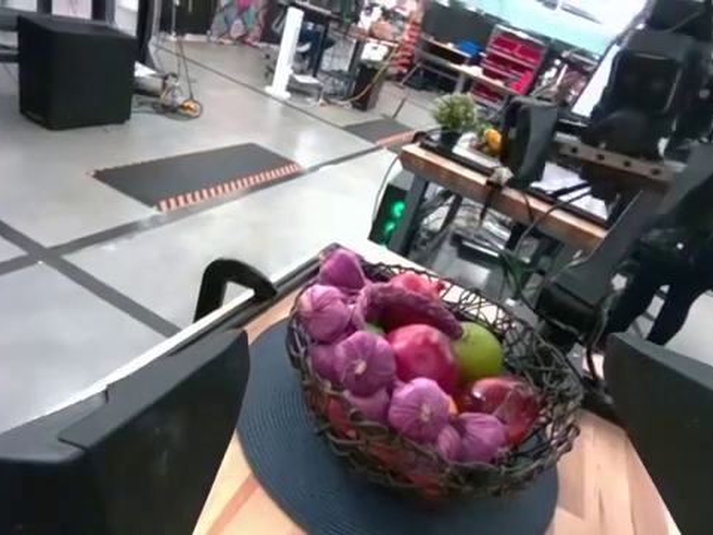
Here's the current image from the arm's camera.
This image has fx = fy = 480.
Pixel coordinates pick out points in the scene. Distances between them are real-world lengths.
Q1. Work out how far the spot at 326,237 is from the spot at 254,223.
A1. approx. 0.40 m

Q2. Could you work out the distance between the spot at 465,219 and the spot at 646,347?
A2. approx. 2.90 m

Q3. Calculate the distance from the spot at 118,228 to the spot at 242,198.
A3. approx. 0.81 m

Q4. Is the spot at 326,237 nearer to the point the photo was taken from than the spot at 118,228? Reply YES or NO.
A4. NO

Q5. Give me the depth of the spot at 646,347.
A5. approx. 0.09 m

